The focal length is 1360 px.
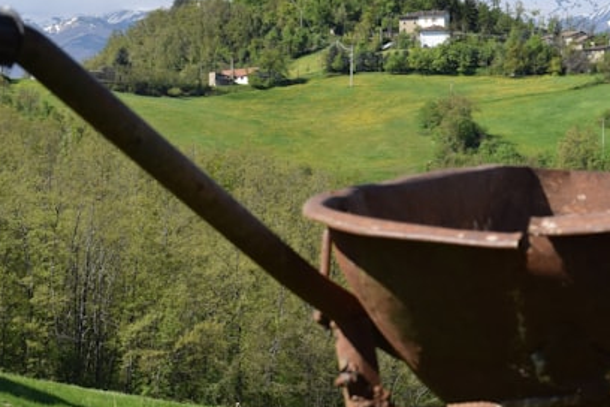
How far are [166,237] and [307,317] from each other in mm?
8981

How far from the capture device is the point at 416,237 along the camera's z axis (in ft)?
7.99

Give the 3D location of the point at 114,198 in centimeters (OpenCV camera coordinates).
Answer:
(-1078, -26, 7768)

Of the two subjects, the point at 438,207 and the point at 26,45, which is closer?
the point at 26,45

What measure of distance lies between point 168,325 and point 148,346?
1.42 metres

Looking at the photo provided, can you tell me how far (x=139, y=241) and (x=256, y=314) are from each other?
24.7ft

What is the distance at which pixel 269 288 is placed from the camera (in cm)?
6933

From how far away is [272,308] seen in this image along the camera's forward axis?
225ft

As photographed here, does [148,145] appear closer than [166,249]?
Yes

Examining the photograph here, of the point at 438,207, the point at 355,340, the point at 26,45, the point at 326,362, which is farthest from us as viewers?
the point at 326,362

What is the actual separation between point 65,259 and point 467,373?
6552 centimetres

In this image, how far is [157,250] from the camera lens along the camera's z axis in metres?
70.5

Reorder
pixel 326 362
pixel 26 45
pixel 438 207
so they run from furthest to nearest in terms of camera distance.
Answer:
1. pixel 326 362
2. pixel 438 207
3. pixel 26 45

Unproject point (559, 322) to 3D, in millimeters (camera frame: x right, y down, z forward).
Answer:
(464, 216, 2448)

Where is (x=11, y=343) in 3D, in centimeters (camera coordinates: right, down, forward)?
(-1365, 652, 6349)

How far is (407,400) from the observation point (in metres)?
57.0

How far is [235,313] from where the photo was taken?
6719 cm

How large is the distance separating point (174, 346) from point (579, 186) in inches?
2462

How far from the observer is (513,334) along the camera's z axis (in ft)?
8.19

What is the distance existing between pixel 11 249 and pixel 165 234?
31.7ft

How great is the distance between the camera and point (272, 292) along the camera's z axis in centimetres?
6905

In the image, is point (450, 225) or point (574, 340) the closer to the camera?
point (574, 340)

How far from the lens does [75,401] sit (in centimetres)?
4504
